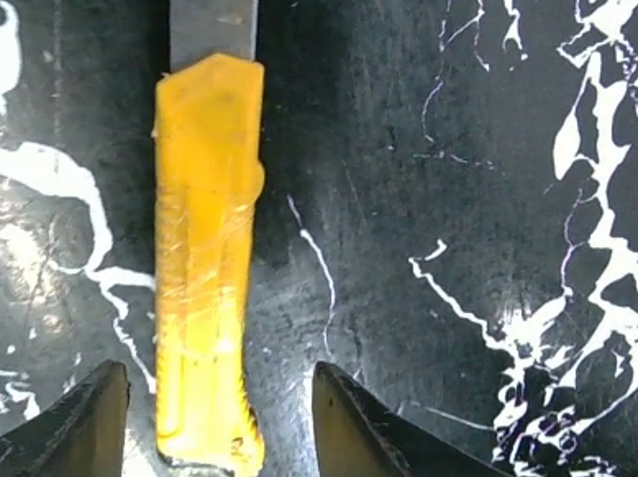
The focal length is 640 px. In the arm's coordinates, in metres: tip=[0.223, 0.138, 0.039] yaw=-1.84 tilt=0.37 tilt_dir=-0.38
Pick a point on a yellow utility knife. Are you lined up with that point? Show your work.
Yellow utility knife: pixel (210, 100)
Spot straight below the gripper: (219, 340)
Error right in the picture ≈ -0.001 m
Error up in the picture ≈ 0.061 m
Picture right, in the arm's axes = (cos(yaw), sin(yaw)) = (cos(-1.84), sin(-1.84)) = (-0.266, -0.964)
Picture up, in the arm's axes = (-sin(yaw), cos(yaw)) = (0.964, -0.266)
Move = error right · picture right + error up · picture up = -0.001 · (-0.266, -0.964) + 0.061 · (0.964, -0.266) = (0.059, -0.015) m
New position = tip + move = (0.223, 0.138) + (0.059, -0.015) = (0.282, 0.123) m
Length of the move = √(0.059² + (-0.015)²) = 0.061 m
Lined up (within 0.02 m)? 0.061 ≥ 0.02, so no
